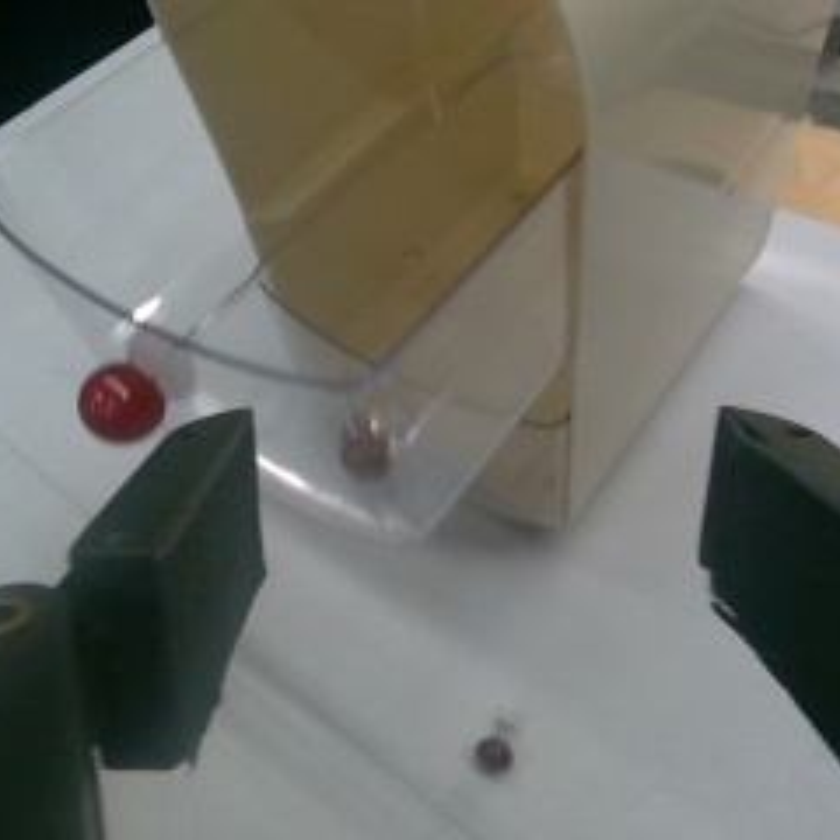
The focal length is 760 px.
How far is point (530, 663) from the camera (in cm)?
24.9
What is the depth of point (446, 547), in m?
0.278
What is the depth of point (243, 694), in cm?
25.7
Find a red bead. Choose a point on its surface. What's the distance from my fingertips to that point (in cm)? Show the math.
Where the fingertips would meet: at (475, 463), depth ≈ 11.2 cm
Red bead: at (120, 400), depth ≈ 15.4 cm
Ahead = object depth - fingertip depth = 15.4 - 11.2 = 4.2 cm
Right of the fingertips ≈ -6.8 cm
Down from the fingertips ≈ -1.0 cm
Total distance = √(ahead² + right² + down²) = √(4.2² + (-6.8)² + (-1.0)²) = 8.1 cm
